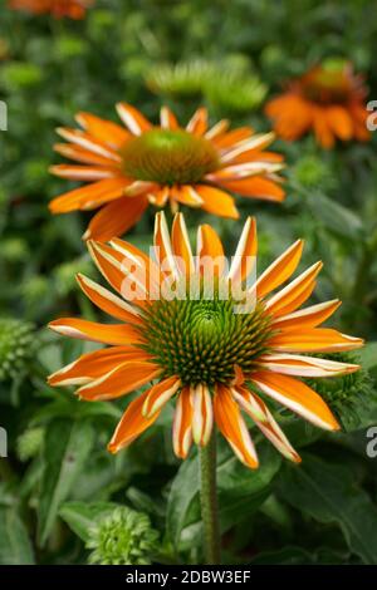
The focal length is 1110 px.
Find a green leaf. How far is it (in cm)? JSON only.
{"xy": [60, 468], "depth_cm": 36.9}
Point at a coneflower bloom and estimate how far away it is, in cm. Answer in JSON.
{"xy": [205, 340], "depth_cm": 30.2}
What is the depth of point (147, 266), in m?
0.315
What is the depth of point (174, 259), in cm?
31.6
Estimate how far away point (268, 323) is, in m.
0.311
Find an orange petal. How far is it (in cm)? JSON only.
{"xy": [304, 365], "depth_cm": 29.4}
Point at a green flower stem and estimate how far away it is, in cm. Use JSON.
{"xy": [209, 501], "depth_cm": 31.6}
